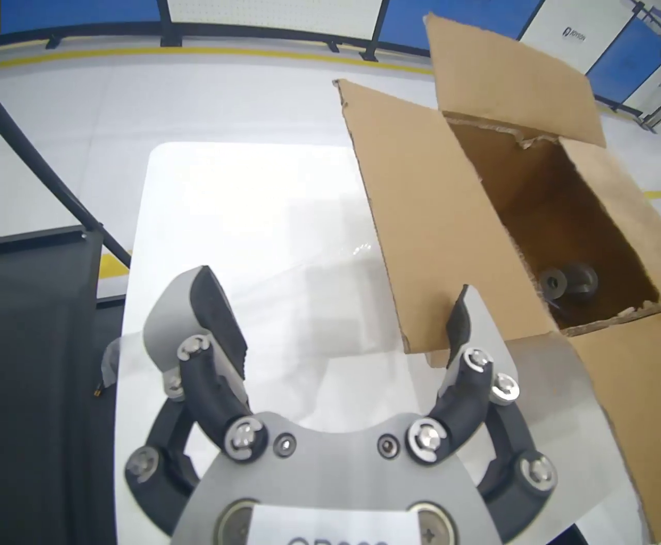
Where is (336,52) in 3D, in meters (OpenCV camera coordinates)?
(-0.004, -1.760, 1.894)

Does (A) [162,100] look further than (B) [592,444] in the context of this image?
Yes

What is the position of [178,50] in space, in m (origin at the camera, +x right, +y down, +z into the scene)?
(-1.038, -1.459, 1.502)

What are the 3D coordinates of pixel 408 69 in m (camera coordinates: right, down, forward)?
(0.608, -1.730, 2.024)

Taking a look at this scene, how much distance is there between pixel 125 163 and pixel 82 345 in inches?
40.03

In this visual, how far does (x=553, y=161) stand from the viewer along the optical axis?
322 millimetres

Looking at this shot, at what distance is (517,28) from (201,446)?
11.347ft

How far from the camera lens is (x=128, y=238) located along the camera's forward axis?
897 millimetres

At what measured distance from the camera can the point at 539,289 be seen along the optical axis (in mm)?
375

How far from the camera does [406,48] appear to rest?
199.6 centimetres

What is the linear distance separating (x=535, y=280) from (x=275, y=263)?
40.7 cm

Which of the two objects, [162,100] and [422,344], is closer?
[422,344]

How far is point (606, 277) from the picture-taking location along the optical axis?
0.328 meters

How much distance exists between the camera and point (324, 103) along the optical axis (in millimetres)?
1542

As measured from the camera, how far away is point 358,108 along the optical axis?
203 mm

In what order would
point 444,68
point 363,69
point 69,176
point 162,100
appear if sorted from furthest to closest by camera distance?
point 363,69 > point 162,100 > point 69,176 > point 444,68

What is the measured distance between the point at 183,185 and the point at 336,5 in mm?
2207

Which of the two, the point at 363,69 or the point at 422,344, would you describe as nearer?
the point at 422,344

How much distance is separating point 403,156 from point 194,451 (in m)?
0.311

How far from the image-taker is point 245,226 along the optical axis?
32.5 cm

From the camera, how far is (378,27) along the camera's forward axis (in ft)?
5.920

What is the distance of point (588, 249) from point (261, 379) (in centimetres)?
48.6

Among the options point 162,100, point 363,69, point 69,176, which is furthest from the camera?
point 363,69
